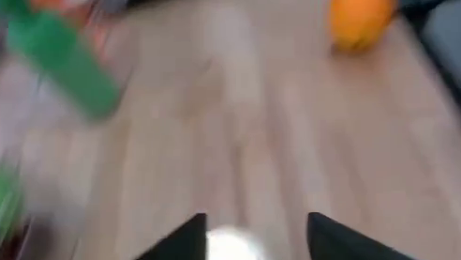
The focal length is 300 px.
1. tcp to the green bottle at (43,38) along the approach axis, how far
283 millimeters.
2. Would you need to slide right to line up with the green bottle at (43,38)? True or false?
False.
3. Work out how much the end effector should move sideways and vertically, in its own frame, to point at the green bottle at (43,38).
226 millimeters left and 80 millimeters up.
